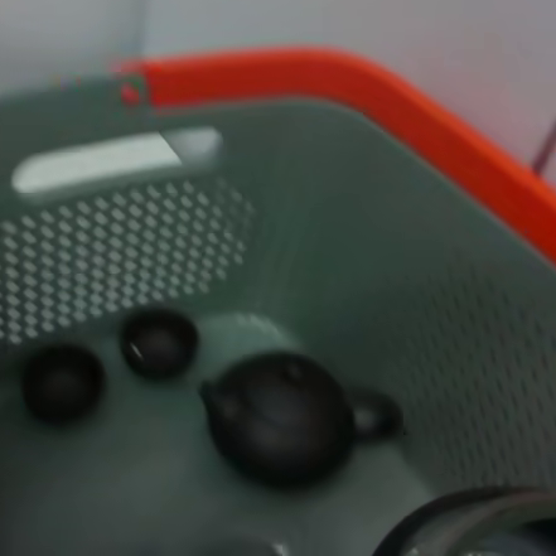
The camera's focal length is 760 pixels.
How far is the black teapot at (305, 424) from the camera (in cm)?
40.5
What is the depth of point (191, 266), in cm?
46.5
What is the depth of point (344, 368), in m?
0.48
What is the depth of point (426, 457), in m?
0.43
